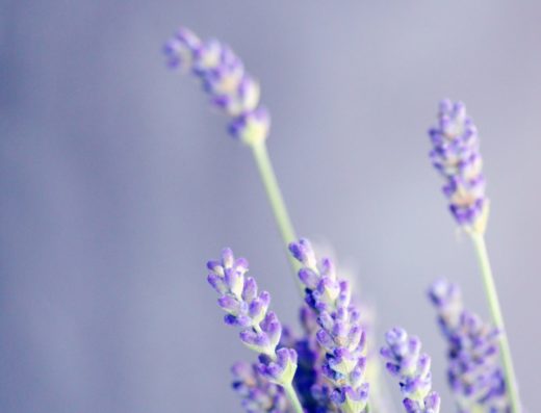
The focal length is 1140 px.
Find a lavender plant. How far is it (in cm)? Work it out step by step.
Pixel: (469, 208)
Endpoints: (447, 99), (519, 411)
Size in pixels = sqrt((519 - 447)^2 + (411 - 99)^2) = 320 px
Actual size: about 9.3 cm
Depth = focal length * actual size / size in pixels = 1140 * 9.3 / 320 = 33.1 cm
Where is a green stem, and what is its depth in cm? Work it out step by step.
Pixel: (276, 202)
Endpoints: (257, 143), (303, 292)
Size in pixels = sqrt((303 - 257)^2 + (292 - 143)^2) = 156 px
Actual size: about 4.6 cm
Depth = focal length * actual size / size in pixels = 1140 * 4.6 / 156 = 33.6 cm
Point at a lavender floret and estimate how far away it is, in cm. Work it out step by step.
Pixel: (252, 316)
Endpoints: (222, 252), (289, 383)
Size in pixels = sqrt((289 - 222)^2 + (383 - 252)^2) = 147 px
Actual size: about 4.1 cm
Depth = focal length * actual size / size in pixels = 1140 * 4.1 / 147 = 31.8 cm
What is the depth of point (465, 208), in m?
0.337
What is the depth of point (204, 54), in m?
0.320
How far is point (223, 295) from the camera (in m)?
0.319
